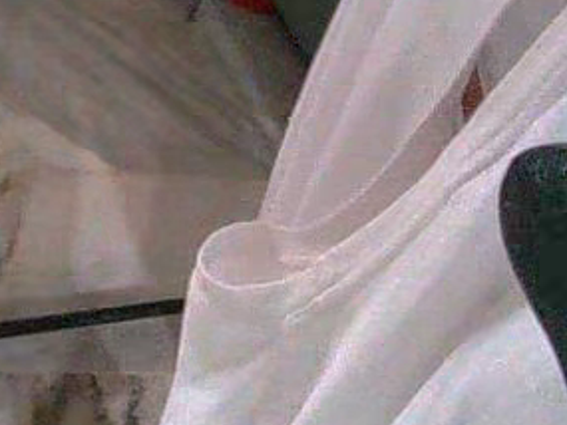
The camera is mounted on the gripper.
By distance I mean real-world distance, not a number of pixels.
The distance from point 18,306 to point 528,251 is 33.1 inches.
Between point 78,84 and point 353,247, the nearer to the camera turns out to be point 353,247.
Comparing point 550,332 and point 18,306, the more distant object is point 18,306.
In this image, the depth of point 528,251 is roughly 4.0 inches.
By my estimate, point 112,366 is 34.6 inches from the camera.
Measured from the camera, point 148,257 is 38.4 inches away.
